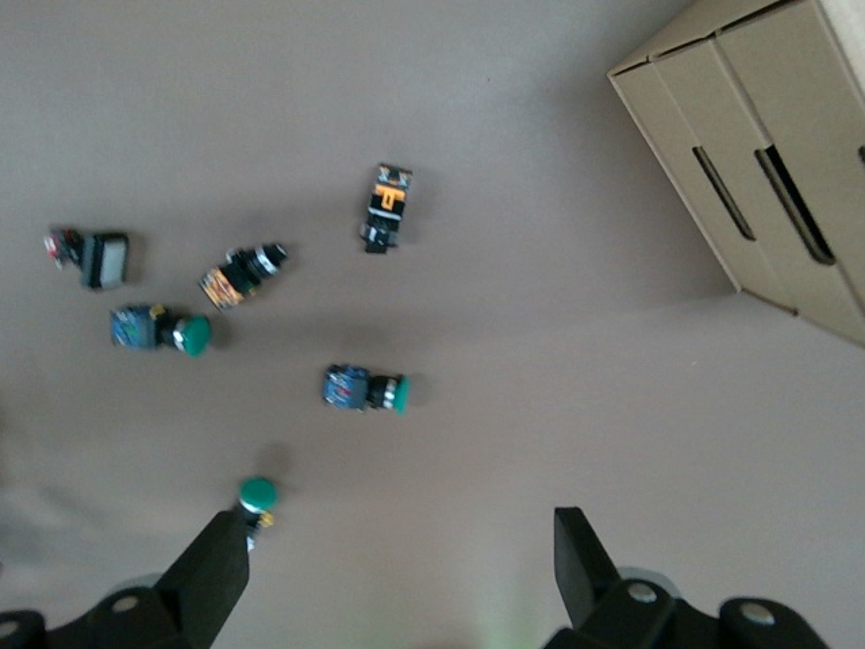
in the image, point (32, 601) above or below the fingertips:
below
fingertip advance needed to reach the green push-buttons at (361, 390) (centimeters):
33
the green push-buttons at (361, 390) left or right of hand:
left
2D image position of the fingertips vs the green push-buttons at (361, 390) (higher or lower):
lower
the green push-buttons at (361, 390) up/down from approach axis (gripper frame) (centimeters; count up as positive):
-4
